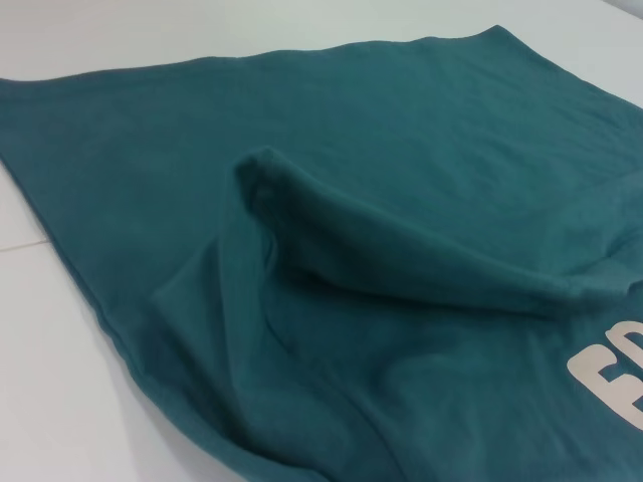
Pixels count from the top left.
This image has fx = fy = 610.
- What's the front-to-back distance from the spot at (43, 284) to the spot at (556, 50), relative to the camera in cm? No need to be exact. Reply in plain English.
- 38cm more distance.
- If you measured from the camera, would the spot at (88, 178) or the spot at (210, 73) be closer? Reply in plain English.
- It looks like the spot at (88, 178) is nearer.
- How far does the camera sit from the spot at (282, 41) in cm? No need to be exact. Reply in plain English.
- It's 57cm away.
- Give the depth of the spot at (314, 96) relative to the camera. Use cm. No need to be exact. Reply in plain English.
- About 49cm.
- Please tell me the depth of the spot at (462, 239) as seen from the camera. Use cm. No need to be exact. Reply in plain English.
- I'd say 37cm.
